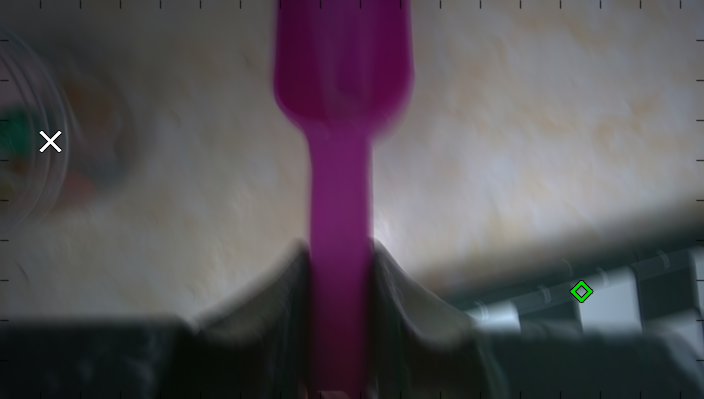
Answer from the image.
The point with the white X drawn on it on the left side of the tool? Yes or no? Yes.
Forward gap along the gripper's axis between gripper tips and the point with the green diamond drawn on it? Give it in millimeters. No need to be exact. 8 millimeters.
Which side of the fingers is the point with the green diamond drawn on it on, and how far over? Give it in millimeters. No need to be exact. Right: 130 millimeters.
